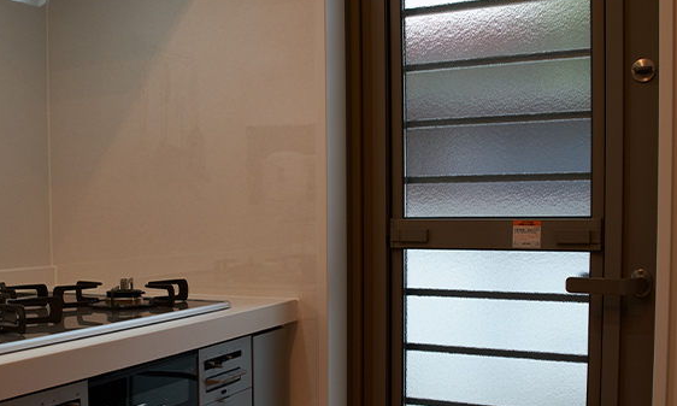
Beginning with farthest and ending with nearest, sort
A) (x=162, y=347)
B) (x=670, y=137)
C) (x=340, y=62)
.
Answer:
1. (x=340, y=62)
2. (x=670, y=137)
3. (x=162, y=347)

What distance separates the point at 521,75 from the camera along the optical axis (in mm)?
1603

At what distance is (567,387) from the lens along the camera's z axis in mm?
1550

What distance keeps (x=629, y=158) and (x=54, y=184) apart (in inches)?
56.7

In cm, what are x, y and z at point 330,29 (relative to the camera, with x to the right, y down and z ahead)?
(-2, -40, 164)

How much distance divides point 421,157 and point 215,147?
498 mm

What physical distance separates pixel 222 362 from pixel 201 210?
0.50 metres

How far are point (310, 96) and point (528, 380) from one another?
2.63 ft

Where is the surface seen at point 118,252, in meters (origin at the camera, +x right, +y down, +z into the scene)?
(-0.58, 0.13, 1.81)

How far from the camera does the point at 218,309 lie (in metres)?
1.41

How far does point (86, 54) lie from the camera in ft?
6.10

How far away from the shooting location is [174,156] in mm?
1755

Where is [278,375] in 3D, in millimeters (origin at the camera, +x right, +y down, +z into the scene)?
(-136, 393, 1573)

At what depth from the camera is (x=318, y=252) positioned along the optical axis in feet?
5.24

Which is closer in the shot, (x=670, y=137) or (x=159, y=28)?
(x=670, y=137)

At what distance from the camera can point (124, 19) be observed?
5.96 ft

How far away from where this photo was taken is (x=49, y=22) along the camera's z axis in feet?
6.28

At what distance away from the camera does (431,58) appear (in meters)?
1.68

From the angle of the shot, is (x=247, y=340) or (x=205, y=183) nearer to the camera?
(x=247, y=340)

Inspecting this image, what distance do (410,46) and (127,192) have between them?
803 millimetres

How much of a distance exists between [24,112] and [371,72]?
3.05 feet

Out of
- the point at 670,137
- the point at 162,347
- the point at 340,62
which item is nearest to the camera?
the point at 162,347

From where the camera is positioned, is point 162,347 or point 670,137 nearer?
point 162,347
